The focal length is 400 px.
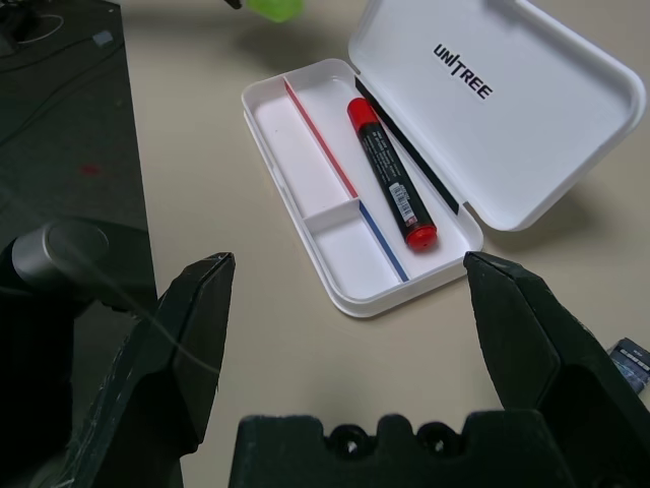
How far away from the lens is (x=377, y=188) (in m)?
0.247

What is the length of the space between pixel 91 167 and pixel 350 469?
162.1 centimetres

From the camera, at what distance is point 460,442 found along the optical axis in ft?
0.200

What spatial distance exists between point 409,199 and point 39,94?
2058mm

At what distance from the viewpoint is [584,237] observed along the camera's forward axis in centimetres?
22.1

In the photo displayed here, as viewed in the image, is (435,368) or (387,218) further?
(387,218)

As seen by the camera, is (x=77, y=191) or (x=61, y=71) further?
(x=61, y=71)

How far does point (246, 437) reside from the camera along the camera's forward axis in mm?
60

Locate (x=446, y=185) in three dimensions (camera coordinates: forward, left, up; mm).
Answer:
(229, -73, 34)

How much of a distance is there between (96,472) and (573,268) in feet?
0.747

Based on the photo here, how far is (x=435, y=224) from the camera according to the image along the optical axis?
228mm

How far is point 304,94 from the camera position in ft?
1.013

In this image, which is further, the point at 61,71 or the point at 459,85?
the point at 61,71

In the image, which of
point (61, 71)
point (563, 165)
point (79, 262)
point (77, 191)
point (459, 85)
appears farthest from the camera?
point (61, 71)

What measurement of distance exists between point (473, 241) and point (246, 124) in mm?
184

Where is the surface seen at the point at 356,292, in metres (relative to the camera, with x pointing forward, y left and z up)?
(0.212, -0.020, -0.025)

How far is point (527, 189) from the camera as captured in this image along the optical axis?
194 mm

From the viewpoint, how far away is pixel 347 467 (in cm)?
5.6

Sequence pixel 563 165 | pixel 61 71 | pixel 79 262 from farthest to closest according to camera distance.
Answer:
pixel 61 71 → pixel 79 262 → pixel 563 165

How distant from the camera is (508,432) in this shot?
60 millimetres

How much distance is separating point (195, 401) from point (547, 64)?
0.682 ft

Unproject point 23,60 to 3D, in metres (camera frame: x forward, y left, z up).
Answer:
(1.893, 1.403, 0.876)

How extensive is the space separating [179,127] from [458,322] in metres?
0.243
